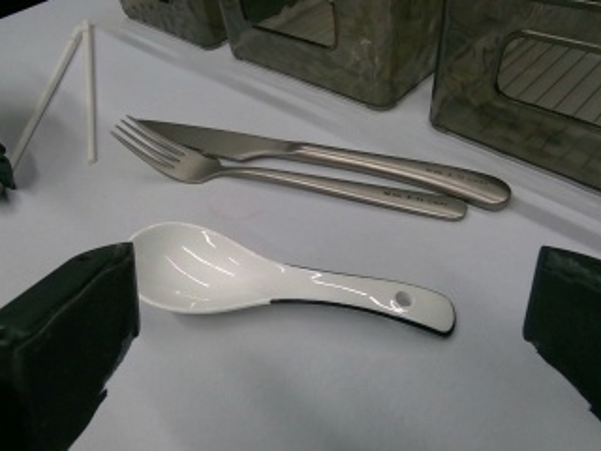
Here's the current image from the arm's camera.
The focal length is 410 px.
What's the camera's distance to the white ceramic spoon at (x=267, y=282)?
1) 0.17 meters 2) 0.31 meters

1) 0.17 meters

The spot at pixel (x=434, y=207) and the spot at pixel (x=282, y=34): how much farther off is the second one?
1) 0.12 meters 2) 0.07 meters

2) 0.07 meters

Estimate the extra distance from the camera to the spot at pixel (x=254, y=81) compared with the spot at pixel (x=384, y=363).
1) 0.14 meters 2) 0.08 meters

1) 0.14 meters

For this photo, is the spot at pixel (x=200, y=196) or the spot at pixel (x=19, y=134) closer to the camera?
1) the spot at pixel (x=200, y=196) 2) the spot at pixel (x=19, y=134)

1) the spot at pixel (x=200, y=196)

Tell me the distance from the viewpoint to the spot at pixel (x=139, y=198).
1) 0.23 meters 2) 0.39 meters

1) 0.23 meters

